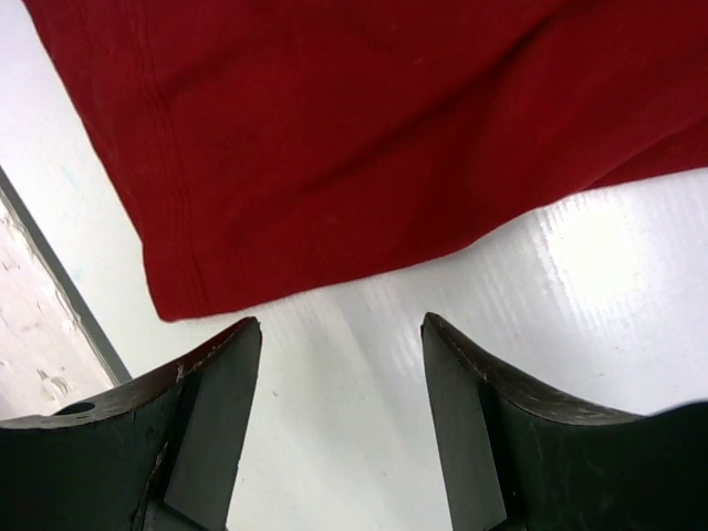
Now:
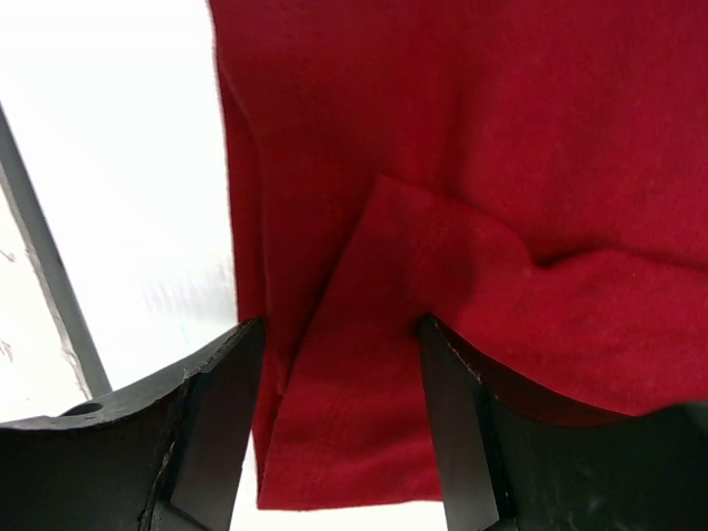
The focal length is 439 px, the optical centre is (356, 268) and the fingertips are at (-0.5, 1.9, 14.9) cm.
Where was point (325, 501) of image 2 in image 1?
[217, 305]
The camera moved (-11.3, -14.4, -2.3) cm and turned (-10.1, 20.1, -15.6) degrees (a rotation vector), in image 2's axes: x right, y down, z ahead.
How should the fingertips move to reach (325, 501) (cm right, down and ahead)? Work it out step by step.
Match in image 1: (217, 305)
Lens distortion: small
With the camera's turn undone = (217, 305) rotated by (10.1, -20.1, 15.6) degrees = (22, 156)
Disparity in y = 156 − 501 = -345 px
Pixels from centre = 156 − 268 = -112 px
Depth = (focal length × move down − pixels from centre × move ahead) ÷ disparity = (439 × (-14.4) − (-112) × (-2.3)) ÷ (-345) = (-6321.6 − 257.6) ÷ (-345) = -6579.2 ÷ (-345) = 19.1 cm
Right of the camera = (x − centre x) × depth ÷ focal length = (325 − 356) × 19.1 ÷ 439 = -1.3 cm
Down from the camera = (y − centre y) × depth ÷ focal length = (501 − 268) × 19.1 ÷ 439 = 10.1 cm
Offset = (right, down, depth) − fingertips = (-1.3, 10.1, 19.1) − (-0.5, 1.9, 14.9) = (-0.8, 8.2, 4.2) cm
Is that point where the fingertips would close? no
